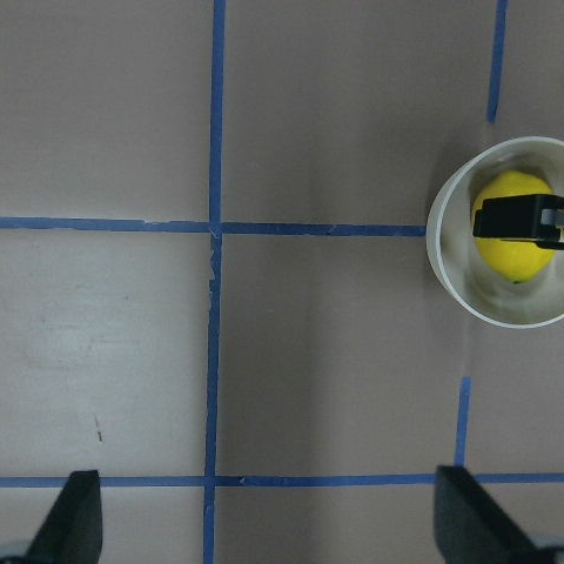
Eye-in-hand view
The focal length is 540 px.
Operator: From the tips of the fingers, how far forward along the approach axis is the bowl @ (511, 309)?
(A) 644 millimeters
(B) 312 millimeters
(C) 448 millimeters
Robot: B
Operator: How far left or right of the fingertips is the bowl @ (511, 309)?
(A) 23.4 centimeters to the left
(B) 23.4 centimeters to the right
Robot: B
